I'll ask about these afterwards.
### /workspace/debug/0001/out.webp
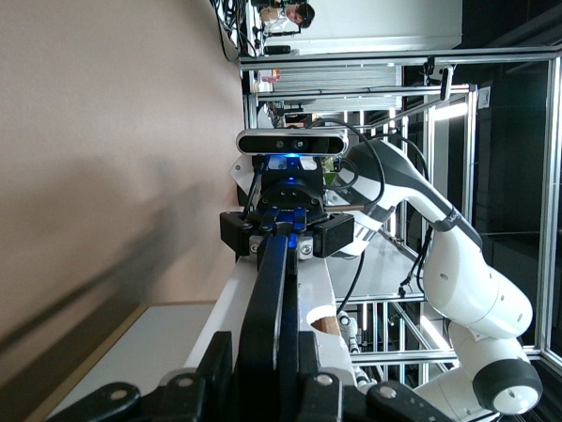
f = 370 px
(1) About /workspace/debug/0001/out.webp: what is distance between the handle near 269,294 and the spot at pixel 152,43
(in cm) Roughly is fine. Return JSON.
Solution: {"value_cm": 44}
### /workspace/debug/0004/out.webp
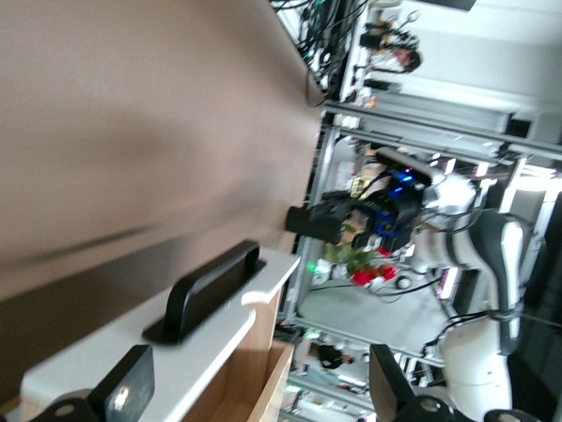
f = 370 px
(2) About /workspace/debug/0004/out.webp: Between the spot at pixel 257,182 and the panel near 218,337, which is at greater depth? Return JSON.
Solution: {"value": "spot at pixel 257,182"}
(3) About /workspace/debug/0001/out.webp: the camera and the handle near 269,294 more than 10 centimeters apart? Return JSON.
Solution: {"value": true}
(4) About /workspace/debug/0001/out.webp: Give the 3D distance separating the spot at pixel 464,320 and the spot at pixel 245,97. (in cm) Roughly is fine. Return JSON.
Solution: {"value_cm": 144}
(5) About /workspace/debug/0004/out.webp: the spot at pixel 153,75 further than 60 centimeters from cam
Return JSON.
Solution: {"value": false}
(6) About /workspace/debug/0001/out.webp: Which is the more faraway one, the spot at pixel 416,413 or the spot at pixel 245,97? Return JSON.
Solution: {"value": "spot at pixel 245,97"}
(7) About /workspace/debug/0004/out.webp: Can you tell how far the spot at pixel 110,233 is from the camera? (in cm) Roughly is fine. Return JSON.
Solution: {"value_cm": 39}
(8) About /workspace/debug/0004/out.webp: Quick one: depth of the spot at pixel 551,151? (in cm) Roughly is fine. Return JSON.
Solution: {"value_cm": 126}
